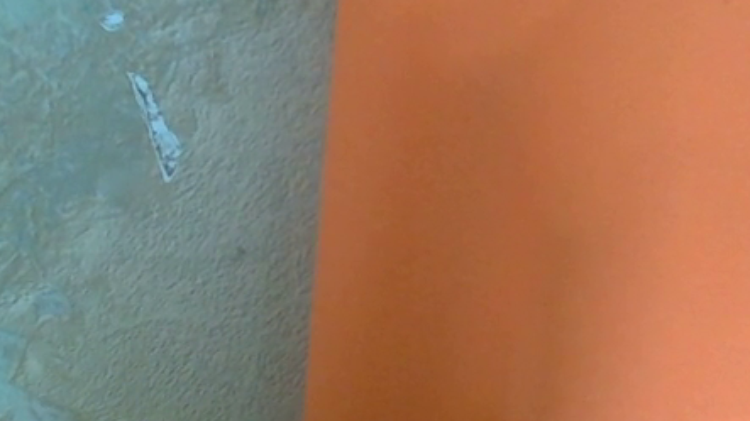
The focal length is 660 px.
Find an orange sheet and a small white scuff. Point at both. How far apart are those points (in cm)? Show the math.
Orange sheet: at (600, 237), depth ≈ 8.3 cm
Small white scuff: at (166, 144), depth ≈ 7.4 cm
Gap across the image ≈ 5.4 cm
Depth gap = 8.3 − 7.4 = 0.9 cm
Straight-line distance = √(gap across the image² + depth gap²) = √(5.4² + 0.9²) = 5.5 cm
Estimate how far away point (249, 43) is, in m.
0.071
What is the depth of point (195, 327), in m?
0.082
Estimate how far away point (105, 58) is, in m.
0.070
